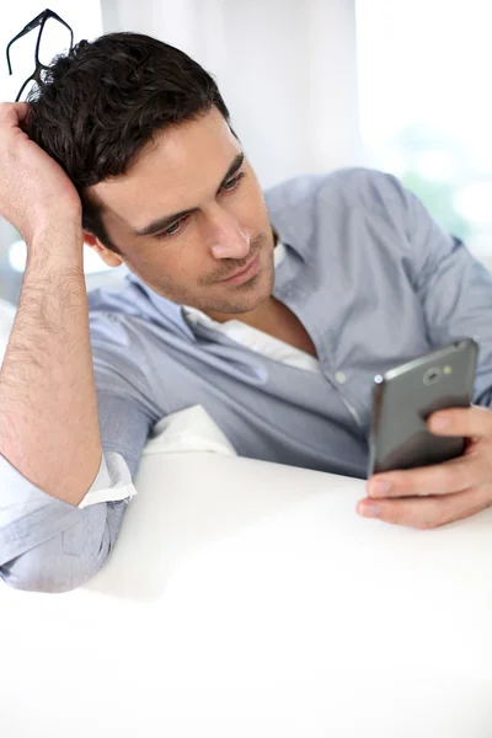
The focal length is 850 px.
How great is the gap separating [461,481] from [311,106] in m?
1.05

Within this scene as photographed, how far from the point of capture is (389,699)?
0.77m

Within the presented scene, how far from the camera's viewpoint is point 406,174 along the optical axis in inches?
66.7

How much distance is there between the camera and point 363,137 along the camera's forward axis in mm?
1703

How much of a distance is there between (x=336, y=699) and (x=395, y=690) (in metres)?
0.06

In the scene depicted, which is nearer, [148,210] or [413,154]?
[148,210]

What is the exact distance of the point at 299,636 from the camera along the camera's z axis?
800mm

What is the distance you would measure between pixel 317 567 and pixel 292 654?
0.09 metres

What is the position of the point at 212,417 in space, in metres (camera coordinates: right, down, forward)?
(-0.05, 0.07, 1.20)

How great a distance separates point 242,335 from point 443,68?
715mm

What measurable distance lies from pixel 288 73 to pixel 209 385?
2.57ft

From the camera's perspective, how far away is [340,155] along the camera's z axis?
1716mm

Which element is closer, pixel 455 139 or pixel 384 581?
pixel 384 581

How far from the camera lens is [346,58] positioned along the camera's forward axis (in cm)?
164

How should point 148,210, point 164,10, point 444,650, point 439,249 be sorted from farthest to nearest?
point 164,10
point 439,249
point 148,210
point 444,650

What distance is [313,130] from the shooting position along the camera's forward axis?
5.66 ft

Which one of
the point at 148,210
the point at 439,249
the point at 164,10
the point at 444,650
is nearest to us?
the point at 444,650

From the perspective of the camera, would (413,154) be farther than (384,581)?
Yes

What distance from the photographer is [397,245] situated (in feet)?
4.20

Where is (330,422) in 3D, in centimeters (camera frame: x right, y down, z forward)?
(13, 8, 128)

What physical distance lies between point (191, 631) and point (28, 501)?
22cm

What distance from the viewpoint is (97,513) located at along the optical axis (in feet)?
3.01

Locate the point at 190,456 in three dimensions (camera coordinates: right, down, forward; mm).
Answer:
(-70, 109, 1058)
